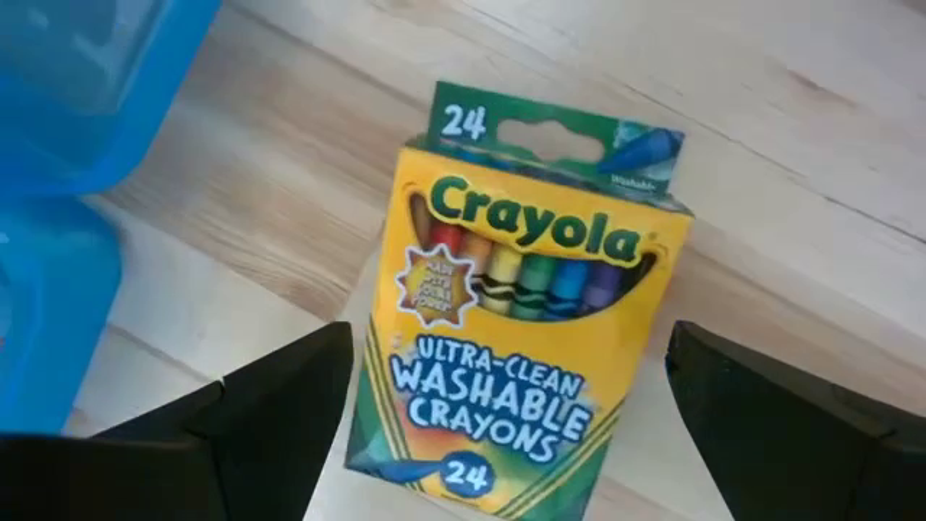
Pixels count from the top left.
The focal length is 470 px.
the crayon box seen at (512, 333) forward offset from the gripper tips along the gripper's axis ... 9 millimetres
